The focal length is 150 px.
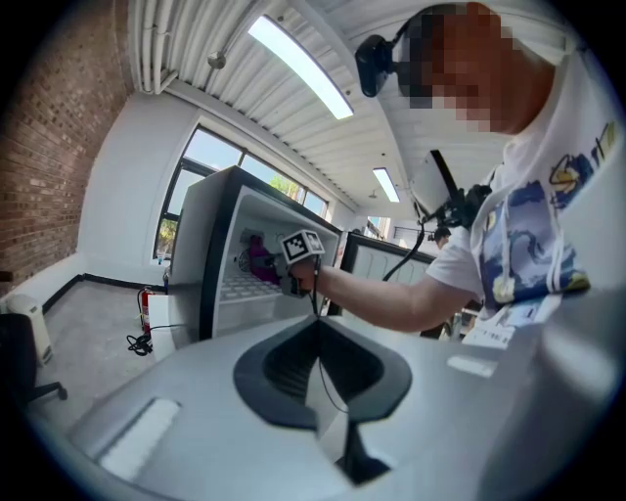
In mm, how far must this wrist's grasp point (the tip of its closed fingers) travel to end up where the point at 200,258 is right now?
187

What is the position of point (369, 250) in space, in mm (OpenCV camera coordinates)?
(177, 21, 474)

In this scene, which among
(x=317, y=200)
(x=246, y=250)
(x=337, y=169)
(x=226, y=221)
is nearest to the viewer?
(x=226, y=221)

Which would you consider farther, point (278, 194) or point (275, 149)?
point (275, 149)

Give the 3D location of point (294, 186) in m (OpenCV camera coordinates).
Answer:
(-0.497, -1.349, 3.232)

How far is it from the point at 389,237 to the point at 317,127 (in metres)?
3.237

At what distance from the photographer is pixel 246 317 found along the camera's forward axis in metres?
0.476

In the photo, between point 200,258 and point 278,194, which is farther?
point 278,194

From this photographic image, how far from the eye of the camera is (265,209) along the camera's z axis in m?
0.278

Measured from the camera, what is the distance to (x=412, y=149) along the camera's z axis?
1.626 m

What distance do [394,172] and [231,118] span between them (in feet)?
9.326

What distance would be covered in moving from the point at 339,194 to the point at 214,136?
3078mm

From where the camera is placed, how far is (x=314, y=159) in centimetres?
264.9

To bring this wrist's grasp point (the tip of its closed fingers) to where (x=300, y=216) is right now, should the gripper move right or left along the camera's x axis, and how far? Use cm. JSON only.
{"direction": "left", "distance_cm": 3.9}

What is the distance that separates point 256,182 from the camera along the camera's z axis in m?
0.191

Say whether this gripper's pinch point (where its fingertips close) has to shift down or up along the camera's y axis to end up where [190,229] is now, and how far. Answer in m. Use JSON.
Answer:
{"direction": "up", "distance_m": 0.082}

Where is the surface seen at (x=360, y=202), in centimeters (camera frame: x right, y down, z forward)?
(133.1, -129.0, 423.5)

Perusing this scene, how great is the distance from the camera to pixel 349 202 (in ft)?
13.639

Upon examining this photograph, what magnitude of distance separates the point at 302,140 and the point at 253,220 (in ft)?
7.936

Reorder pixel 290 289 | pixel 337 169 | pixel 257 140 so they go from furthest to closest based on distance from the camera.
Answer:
pixel 337 169 > pixel 257 140 > pixel 290 289

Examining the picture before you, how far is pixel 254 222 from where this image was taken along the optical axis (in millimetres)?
420

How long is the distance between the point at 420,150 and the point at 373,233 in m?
2.690

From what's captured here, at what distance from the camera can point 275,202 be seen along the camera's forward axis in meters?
0.227

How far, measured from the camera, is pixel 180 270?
0.776 ft

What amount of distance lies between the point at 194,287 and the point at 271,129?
2.722m

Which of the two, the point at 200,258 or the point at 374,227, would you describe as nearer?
the point at 200,258

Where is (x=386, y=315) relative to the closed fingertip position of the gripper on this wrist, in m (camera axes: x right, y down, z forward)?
(0.137, 0.093, 0.157)
